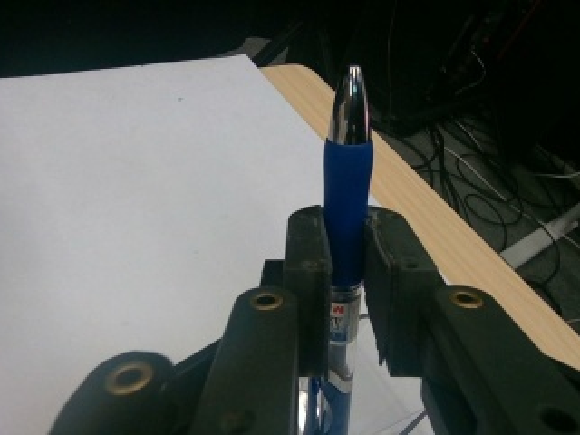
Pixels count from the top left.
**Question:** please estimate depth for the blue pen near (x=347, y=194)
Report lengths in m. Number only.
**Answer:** 0.094

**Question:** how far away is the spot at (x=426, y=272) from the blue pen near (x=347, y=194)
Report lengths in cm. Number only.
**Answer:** 2.8

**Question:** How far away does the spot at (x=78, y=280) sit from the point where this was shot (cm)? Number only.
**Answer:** 25.0

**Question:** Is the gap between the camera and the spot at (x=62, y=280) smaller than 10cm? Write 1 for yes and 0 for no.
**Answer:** 0

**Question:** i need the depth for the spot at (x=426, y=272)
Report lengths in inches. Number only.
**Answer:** 2.9

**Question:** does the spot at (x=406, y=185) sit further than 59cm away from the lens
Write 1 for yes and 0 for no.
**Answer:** 0

